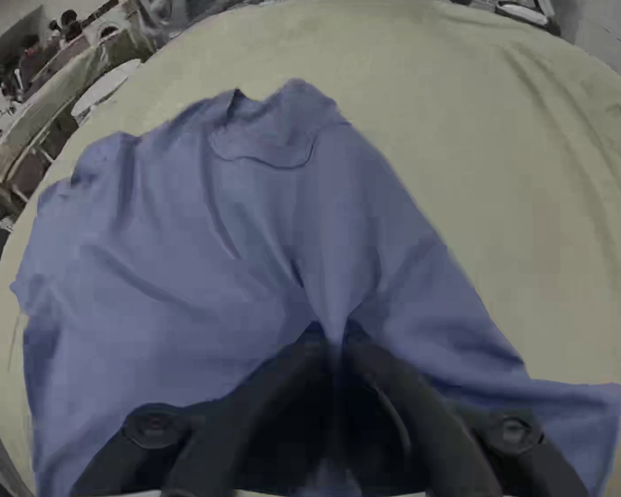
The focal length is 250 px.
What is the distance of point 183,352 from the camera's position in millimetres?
120

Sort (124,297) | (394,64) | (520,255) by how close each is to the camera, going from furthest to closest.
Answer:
(394,64) → (124,297) → (520,255)

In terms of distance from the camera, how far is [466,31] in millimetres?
268

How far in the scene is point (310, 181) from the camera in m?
0.139

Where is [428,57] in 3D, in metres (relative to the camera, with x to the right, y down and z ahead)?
(0.141, -0.230, 0.223)

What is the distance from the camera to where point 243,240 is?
0.138 meters

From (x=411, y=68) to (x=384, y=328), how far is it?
0.877ft

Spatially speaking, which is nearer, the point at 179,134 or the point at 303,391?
the point at 303,391

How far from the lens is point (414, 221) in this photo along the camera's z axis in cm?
12.7

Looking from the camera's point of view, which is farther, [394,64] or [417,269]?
[394,64]

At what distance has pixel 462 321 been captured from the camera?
0.336 feet

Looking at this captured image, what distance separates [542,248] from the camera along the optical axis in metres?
0.114

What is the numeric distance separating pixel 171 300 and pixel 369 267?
0.112 meters

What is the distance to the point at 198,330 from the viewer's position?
0.407 feet

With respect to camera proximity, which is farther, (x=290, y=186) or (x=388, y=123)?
(x=388, y=123)

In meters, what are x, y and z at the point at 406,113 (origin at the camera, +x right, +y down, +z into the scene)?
(0.079, -0.112, 0.179)

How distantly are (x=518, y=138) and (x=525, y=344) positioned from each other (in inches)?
6.70

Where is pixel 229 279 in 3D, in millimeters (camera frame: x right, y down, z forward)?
(-43, 17, 130)

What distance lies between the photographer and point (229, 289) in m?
0.129

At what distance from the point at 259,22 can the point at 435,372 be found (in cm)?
61.5

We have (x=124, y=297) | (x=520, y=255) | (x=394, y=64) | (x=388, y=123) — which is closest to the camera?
(x=520, y=255)

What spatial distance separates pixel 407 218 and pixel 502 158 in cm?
10.7

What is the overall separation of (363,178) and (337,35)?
0.307 m
